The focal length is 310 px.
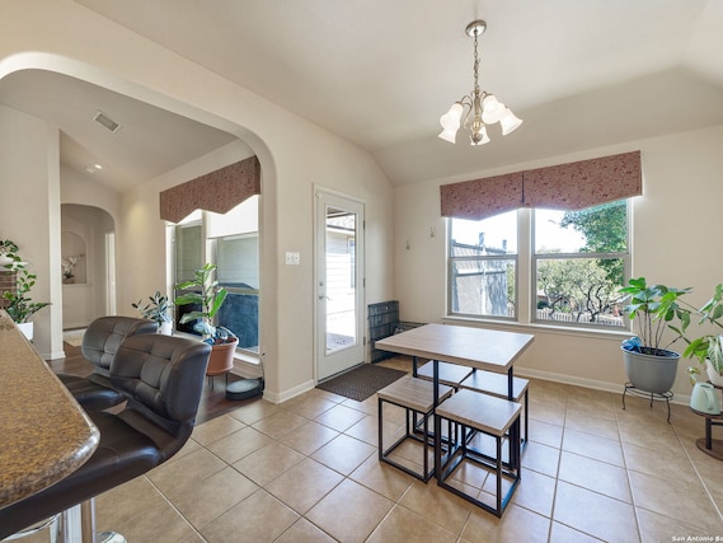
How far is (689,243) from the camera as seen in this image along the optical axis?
2.67 m

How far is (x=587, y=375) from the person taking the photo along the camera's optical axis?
3.10m

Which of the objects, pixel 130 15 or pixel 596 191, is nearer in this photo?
pixel 130 15

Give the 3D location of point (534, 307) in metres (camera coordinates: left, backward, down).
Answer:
(-1.98, -3.50, 0.41)

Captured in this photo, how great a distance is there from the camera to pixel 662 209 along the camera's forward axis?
2.78m

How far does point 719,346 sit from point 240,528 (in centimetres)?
315

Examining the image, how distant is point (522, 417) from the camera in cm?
248

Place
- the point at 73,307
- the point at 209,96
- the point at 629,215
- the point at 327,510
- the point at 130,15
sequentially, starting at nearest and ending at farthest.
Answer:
the point at 327,510 → the point at 130,15 → the point at 209,96 → the point at 629,215 → the point at 73,307

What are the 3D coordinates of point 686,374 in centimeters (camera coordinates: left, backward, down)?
(-291, -267, 92)

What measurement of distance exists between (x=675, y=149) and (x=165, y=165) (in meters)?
5.91

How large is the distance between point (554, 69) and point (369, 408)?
123 inches

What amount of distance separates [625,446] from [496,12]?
2.93m

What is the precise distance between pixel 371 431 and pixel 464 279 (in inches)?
93.0

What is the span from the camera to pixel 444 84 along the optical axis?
2563 millimetres

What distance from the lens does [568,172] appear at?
316 cm

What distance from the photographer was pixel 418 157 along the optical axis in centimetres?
388

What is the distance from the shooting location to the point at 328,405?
2850 mm

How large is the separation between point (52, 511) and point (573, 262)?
4.00m

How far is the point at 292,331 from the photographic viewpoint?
3.08 meters

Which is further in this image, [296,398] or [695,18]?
[296,398]

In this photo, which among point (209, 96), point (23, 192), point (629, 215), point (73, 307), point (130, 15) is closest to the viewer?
point (130, 15)

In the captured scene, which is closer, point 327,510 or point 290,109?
point 327,510

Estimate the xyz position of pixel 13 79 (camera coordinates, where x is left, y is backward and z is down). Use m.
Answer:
(3.45, -3.28, -1.91)
